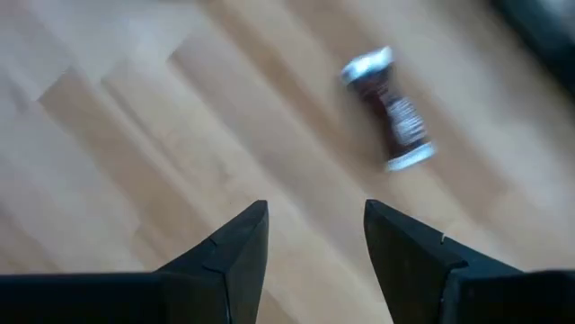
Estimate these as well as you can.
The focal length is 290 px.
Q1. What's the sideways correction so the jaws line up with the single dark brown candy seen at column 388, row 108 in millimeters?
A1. right by 54

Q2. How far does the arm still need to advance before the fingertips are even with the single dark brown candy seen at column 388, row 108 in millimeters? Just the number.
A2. 101

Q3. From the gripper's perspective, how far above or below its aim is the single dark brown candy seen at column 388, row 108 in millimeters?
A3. up by 21

